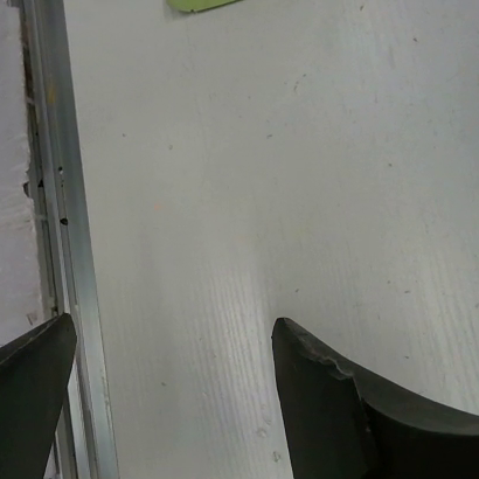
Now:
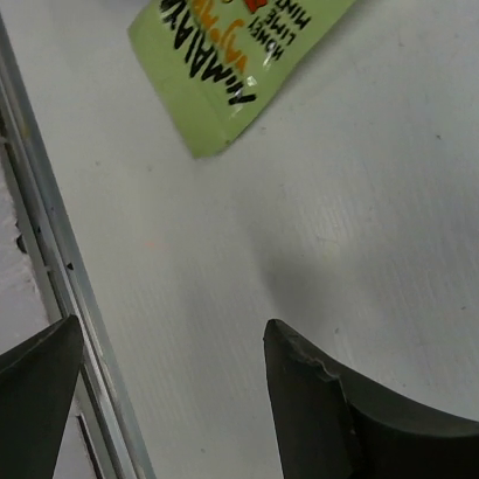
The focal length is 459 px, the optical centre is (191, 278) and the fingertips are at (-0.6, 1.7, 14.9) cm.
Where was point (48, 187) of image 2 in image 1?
[64, 149]
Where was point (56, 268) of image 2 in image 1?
[51, 219]
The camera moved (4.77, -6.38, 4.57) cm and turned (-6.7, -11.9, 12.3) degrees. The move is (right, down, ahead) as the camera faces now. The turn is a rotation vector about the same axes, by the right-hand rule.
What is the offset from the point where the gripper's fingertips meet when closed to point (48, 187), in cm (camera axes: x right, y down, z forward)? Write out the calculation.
In image 1: (64, 149)
Lens distortion: small
Without the rotation = (64, 149) rotated by (6.7, 11.9, -12.3) degrees = (129, 116)
Parallax in x = 129 − 48 = 81 px
Pixels from centre = 129 − 191 = -62 px
Depth = (focal length × move right − pixels from centre × move ahead) ÷ parallax = (459 × 4.77 − (-62) × 4.57) ÷ 81 = (2189.43 − (-283.34)) ÷ 81 = 2472.77 ÷ 81 = 30.5 cm
Right of the camera = (x − centre x) × depth ÷ focal length = (48 − 191) × 30.5 ÷ 459 = -9.5 cm
Down from the camera = (y − centre y) × depth ÷ focal length = (187 − 278) × 30.5 ÷ 459 = -6.0 cm
From the fingertips = (right, down, depth) − fingertips = (-9.5, -6.0, 30.5) − (-0.6, 1.7, 14.9) = (-8.9, -7.7, 15.6) cm
Would the fingertips close on that exact spot? no
